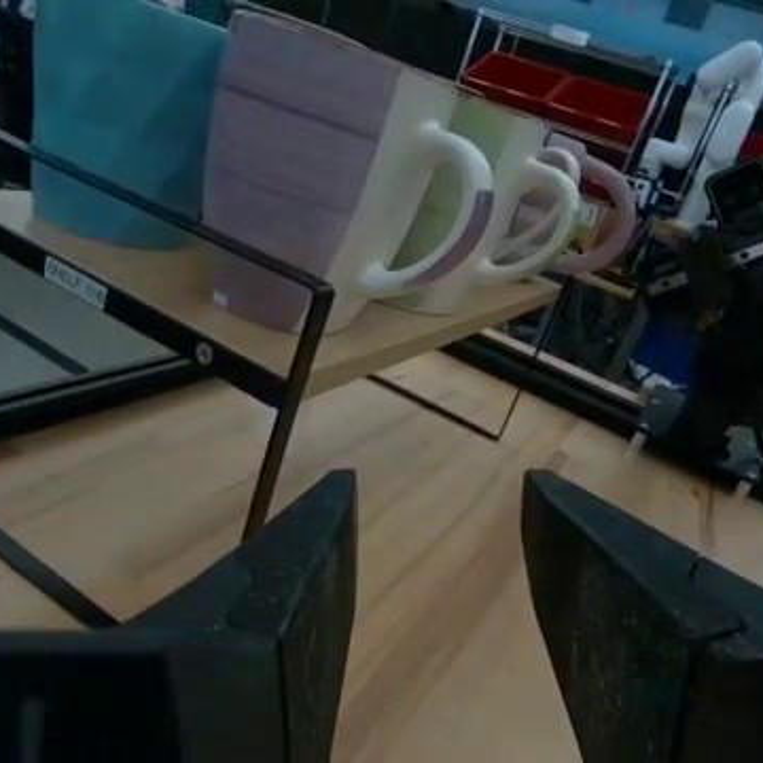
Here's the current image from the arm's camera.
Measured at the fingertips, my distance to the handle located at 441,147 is 16 centimeters.
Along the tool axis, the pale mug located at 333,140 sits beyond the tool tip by 14 centimeters.
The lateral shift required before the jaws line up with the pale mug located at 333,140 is 3 centimeters left.
